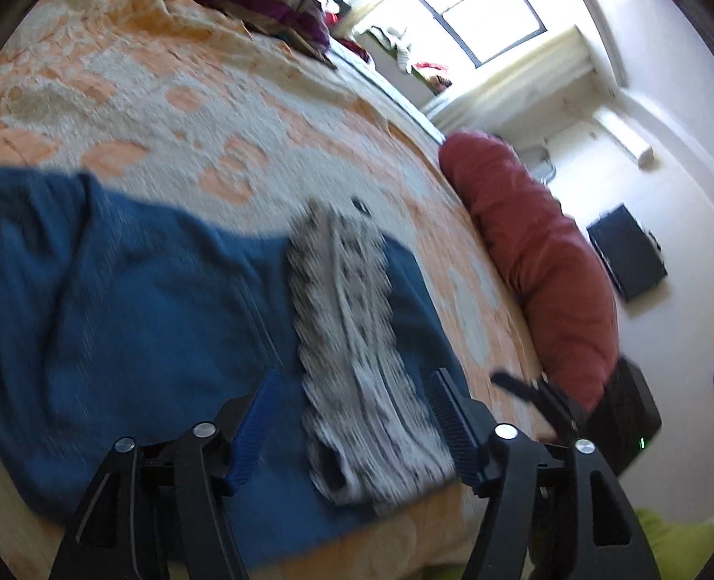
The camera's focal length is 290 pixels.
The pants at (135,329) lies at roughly 9.1 centimetres from the camera.
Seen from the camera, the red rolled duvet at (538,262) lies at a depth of 68.4 centimetres.
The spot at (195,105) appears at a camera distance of 21.8 centimetres.
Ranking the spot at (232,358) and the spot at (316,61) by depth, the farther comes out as the spot at (316,61).
